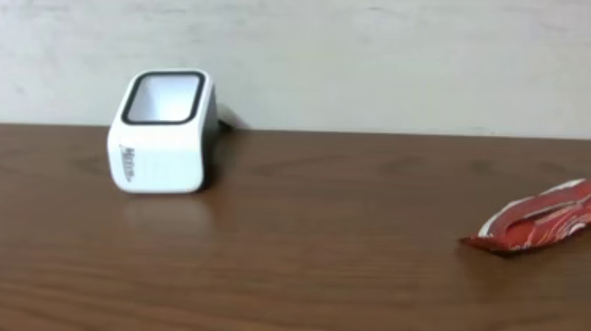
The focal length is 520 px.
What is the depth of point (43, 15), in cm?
57.8
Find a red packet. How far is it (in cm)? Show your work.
Location: (539, 219)
Opposite edges: (540, 195), (557, 241)
Size in the image = √((557 − 540)² + (241 − 195)²) = 49 px
Real size ≈ 4.0 cm
Distance = focal length × real size ÷ size in the image = 520 × 4.0 ÷ 49 = 42.4 cm
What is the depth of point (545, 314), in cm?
34.4
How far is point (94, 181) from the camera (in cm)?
51.5
